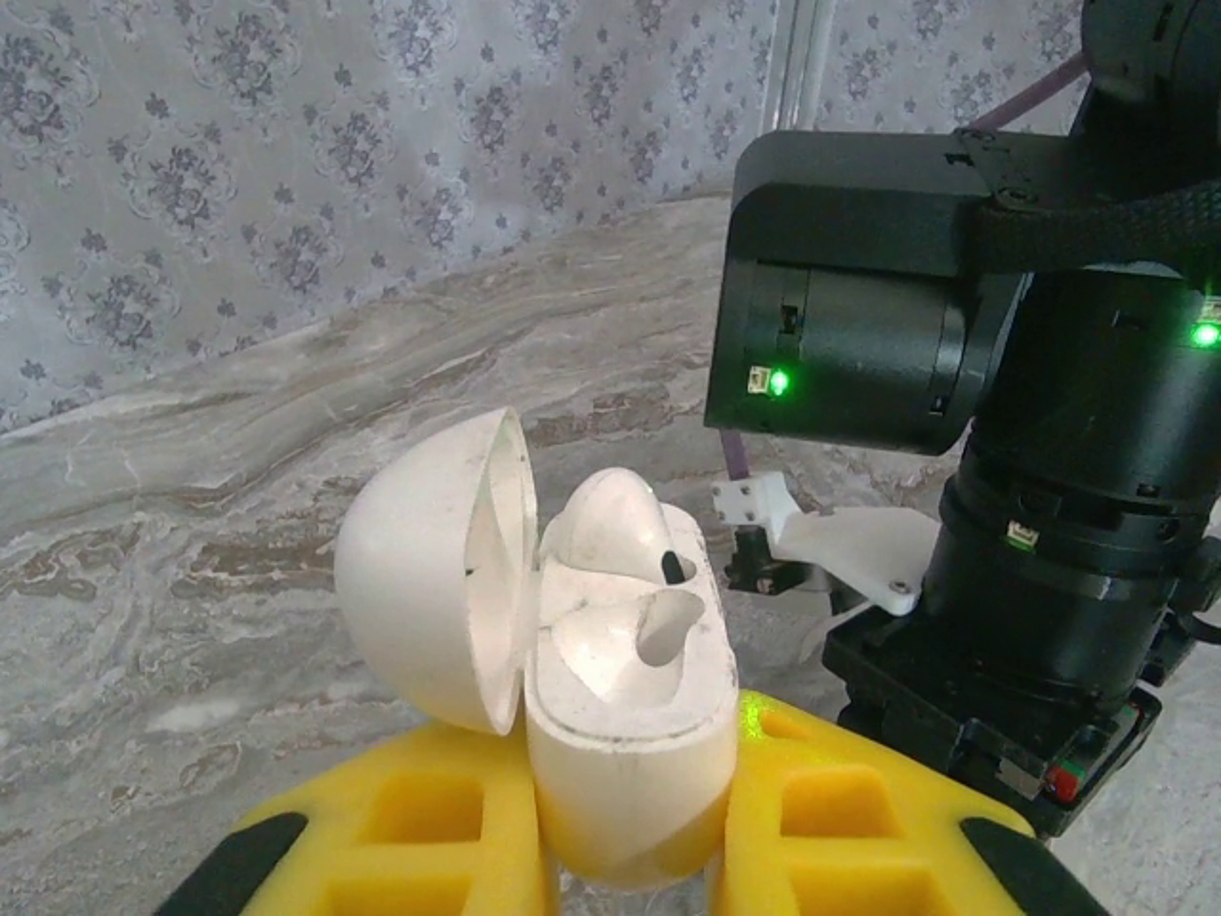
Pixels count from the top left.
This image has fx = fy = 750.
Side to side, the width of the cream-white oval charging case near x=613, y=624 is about 0.045 m.
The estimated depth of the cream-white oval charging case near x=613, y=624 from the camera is 0.079 m.
